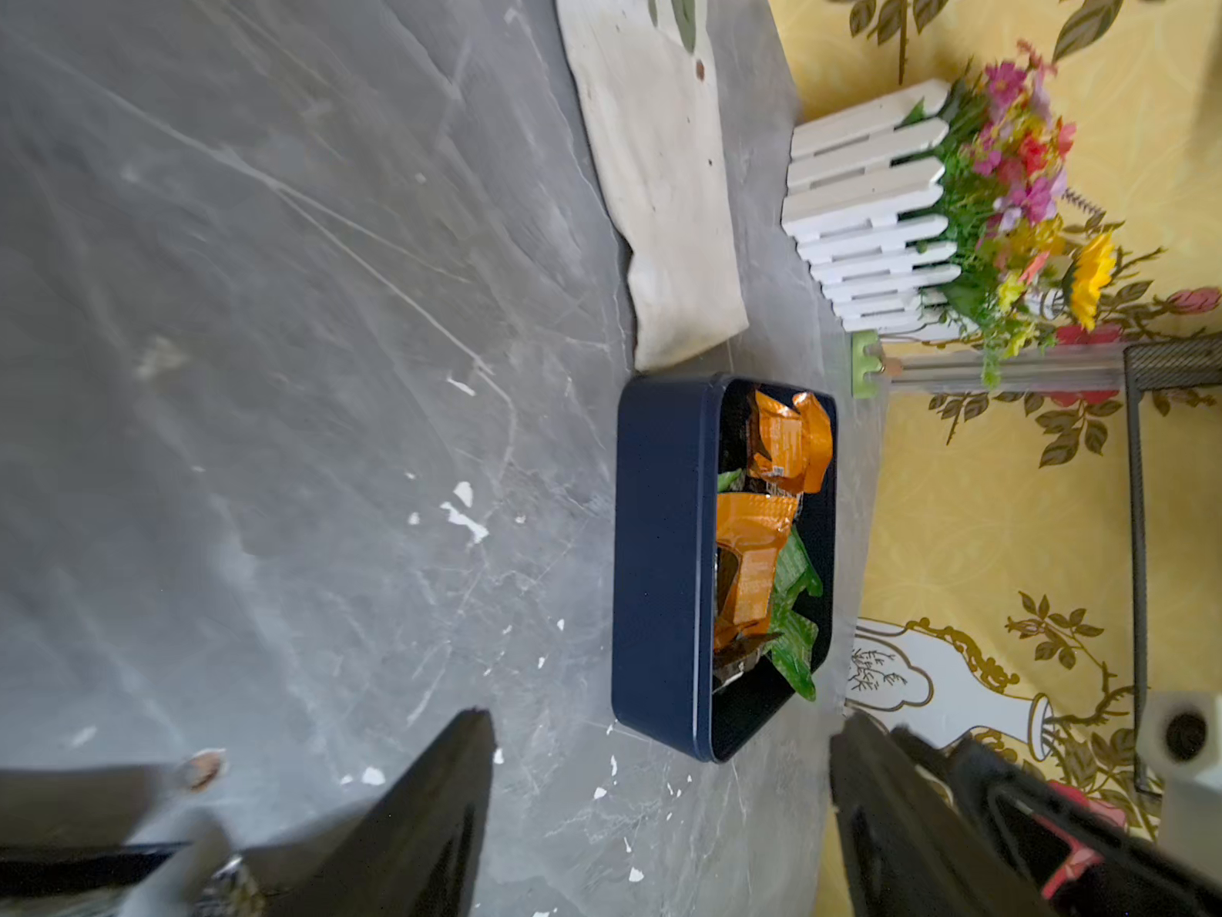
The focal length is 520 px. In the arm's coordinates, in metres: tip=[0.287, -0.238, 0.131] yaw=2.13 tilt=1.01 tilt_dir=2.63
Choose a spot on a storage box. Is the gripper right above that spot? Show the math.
Storage box: pixel (658, 559)
Spot straight below the gripper: (340, 603)
Error right in the picture ≈ 0.134 m
Error up in the picture ≈ -0.010 m (measured parallel to the ground, though from here the point appears above the landing spot)
Picture right, in the arm's axes = (cos(yaw), sin(yaw)) = (cos(2.13), sin(2.13)) = (-0.531, 0.848)
Picture up, in the arm's axes = (-sin(yaw), cos(yaw)) = (-0.848, -0.531)
Move = error right * picture right + error up * picture up = 0.134 * (-0.531, 0.848) + (-0.010) * (-0.848, -0.531) = (-0.063, 0.119) m
Target = tip + move = (0.287, -0.238) + (-0.063, 0.119) = (0.224, -0.119) m
Distance to move = sqrt((-0.063)^2 + 0.119^2) = 0.135 m
Lined up (within 0.02 m)? 0.135 >= 0.02, so no
